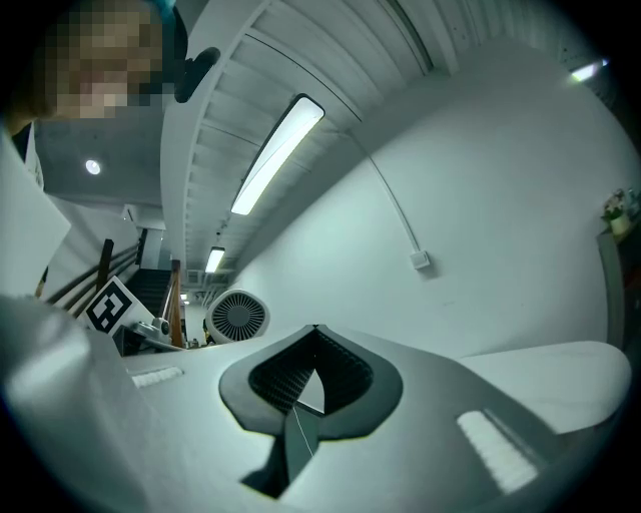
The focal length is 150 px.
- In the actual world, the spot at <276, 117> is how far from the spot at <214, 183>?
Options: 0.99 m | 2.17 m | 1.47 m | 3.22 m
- 0.99 m
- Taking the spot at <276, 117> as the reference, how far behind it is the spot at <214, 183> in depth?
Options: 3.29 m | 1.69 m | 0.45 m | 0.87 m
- 0.45 m
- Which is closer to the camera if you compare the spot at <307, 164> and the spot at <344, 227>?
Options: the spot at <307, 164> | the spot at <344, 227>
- the spot at <344, 227>
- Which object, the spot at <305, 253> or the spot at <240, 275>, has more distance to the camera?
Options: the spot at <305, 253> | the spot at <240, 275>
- the spot at <240, 275>
